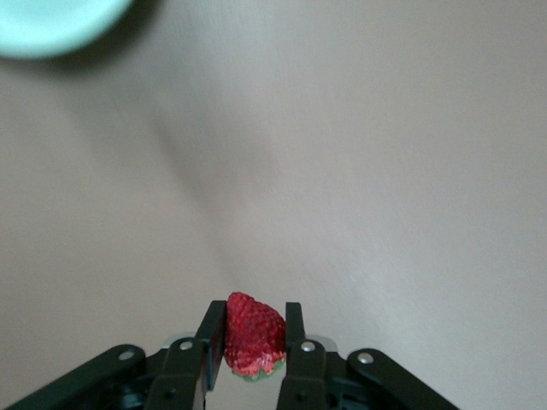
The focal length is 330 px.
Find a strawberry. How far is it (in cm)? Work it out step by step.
Location: (255, 328)
Endpoints: (254, 300), (254, 380)
Span in the image = 380 − 300 = 80 px
Real span ≈ 3.3 cm
Distance from the camera = focal length × real span / span in the image = 330 × 3.3 / 80 = 13.6 cm
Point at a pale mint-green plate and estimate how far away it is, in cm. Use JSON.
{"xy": [38, 29], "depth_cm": 23.9}
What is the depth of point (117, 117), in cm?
26.5
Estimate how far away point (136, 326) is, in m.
0.297
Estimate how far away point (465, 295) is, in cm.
29.6
